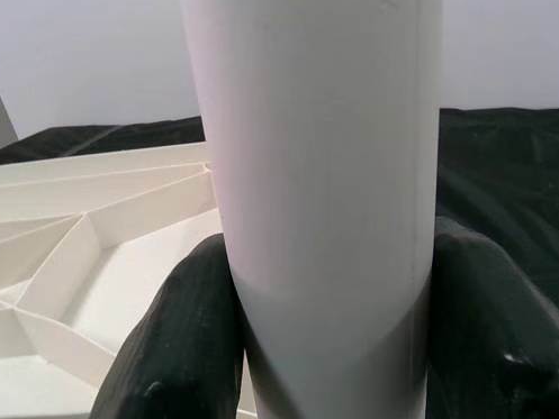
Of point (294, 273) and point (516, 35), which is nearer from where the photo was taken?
point (294, 273)

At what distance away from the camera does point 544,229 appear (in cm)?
37.7

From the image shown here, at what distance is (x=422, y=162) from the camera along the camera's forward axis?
0.216 feet

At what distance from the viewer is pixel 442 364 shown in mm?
72

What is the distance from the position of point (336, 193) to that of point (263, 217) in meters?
0.011

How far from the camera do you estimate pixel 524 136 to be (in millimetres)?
506

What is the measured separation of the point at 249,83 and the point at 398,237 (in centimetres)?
3.1

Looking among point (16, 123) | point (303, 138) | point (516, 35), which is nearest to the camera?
point (303, 138)

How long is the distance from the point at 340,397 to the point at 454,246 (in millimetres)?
31

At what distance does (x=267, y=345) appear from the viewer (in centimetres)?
7.5

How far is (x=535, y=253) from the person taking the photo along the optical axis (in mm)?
352

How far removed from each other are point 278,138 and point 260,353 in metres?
0.037

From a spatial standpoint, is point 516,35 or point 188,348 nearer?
point 188,348

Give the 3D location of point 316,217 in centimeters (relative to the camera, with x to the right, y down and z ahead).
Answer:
(0.5, 0.1, 6.4)

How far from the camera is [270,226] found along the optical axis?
0.066m

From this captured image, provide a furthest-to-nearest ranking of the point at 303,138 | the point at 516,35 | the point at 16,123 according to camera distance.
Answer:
the point at 16,123 → the point at 516,35 → the point at 303,138

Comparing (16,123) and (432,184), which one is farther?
(16,123)

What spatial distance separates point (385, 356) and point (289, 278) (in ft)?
0.069

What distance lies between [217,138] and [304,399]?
45 mm

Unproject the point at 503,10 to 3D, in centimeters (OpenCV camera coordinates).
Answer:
(24.2, -21.5, 48.1)

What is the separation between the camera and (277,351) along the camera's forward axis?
74 millimetres

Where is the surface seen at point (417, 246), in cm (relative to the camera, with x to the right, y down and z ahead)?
(2.1, 0.6, 7.0)

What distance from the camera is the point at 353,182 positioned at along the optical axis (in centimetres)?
6.3
